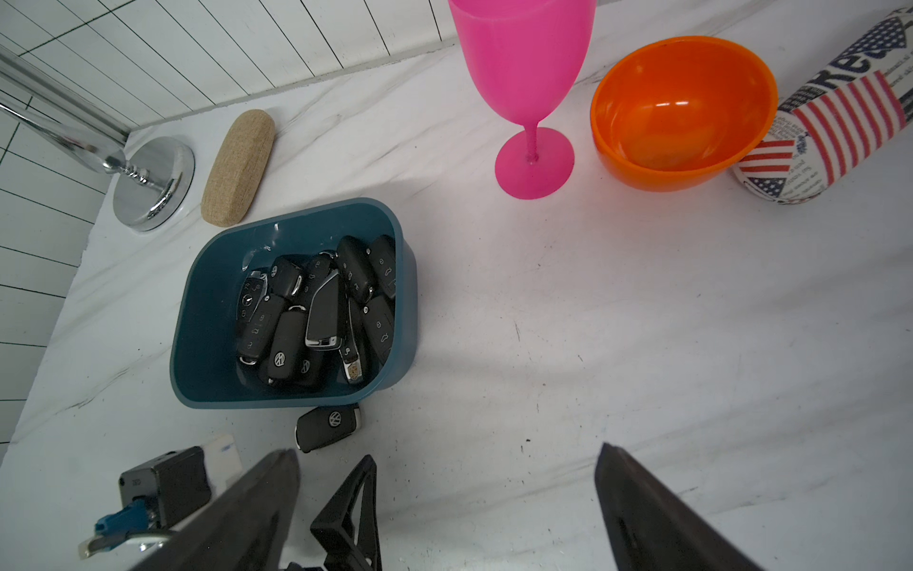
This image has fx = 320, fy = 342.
**Still short of the black car key located at <382, 251> after the jaws advance 37 centimetres straight ahead?**
no

**Is the black car key located at <382, 251> leftward or rightward of the gripper?**
left

